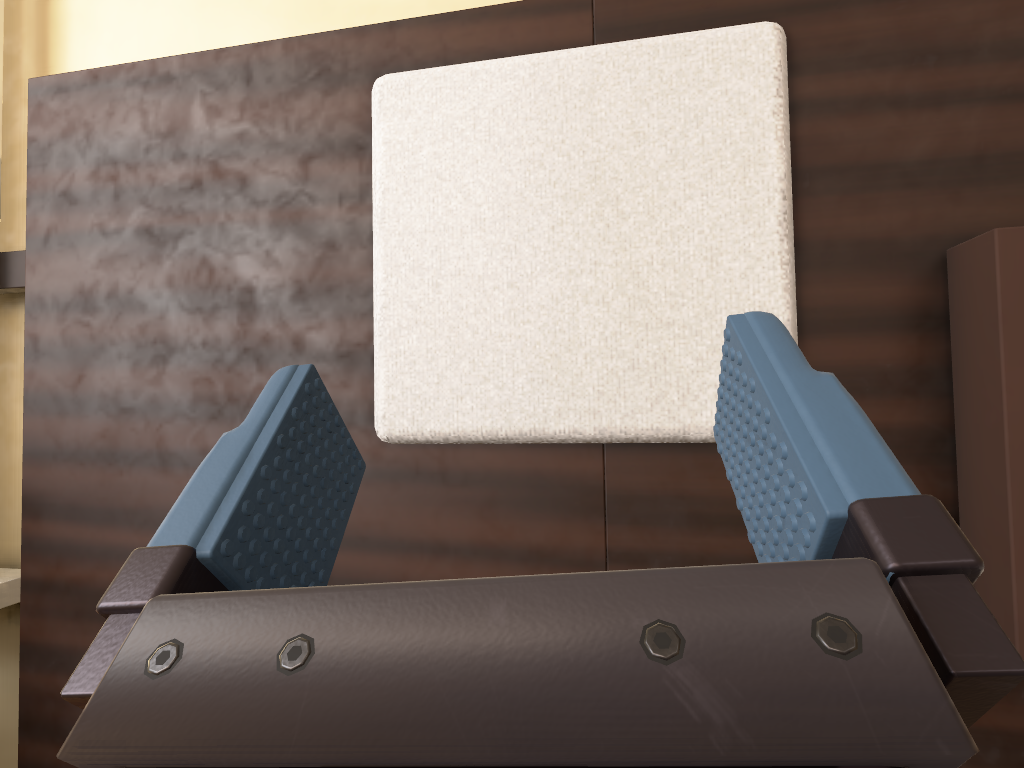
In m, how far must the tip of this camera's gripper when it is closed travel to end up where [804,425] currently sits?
0.064

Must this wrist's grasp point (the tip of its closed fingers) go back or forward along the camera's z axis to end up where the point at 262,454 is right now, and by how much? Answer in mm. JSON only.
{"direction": "back", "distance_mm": 28}

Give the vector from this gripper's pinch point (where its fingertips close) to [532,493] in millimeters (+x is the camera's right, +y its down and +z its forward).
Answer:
(18, 106, 393)

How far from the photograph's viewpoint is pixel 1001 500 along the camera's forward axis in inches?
15.80

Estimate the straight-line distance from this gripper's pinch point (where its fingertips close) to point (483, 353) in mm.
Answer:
394

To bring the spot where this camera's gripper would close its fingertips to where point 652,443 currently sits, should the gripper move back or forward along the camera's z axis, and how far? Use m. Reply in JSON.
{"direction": "forward", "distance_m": 0.373}

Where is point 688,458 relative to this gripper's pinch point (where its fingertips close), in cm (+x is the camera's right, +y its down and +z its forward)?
(16.6, 6.7, 36.7)

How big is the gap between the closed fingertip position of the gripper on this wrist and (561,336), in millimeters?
383

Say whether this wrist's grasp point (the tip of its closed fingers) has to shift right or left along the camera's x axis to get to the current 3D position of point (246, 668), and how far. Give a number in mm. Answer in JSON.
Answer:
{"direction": "left", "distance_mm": 34}

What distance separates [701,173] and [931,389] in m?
0.281

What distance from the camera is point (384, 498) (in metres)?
0.552

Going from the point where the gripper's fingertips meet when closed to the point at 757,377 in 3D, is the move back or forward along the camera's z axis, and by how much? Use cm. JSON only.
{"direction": "back", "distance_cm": 3.4}

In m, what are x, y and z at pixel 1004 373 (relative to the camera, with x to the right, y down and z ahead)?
(0.373, -0.008, 0.397)

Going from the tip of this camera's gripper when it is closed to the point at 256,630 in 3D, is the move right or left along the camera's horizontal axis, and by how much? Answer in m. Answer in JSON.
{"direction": "left", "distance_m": 0.035}

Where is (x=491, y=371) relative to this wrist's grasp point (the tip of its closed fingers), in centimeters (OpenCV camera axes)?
(-2.3, -1.6, 38.9)

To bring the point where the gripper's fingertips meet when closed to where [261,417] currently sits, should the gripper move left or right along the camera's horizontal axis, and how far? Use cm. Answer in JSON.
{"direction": "left", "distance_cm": 5.6}

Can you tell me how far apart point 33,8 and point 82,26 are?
11.4 centimetres

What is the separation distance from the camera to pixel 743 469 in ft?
0.360

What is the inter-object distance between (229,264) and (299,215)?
0.100m

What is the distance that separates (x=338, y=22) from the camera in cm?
81.3
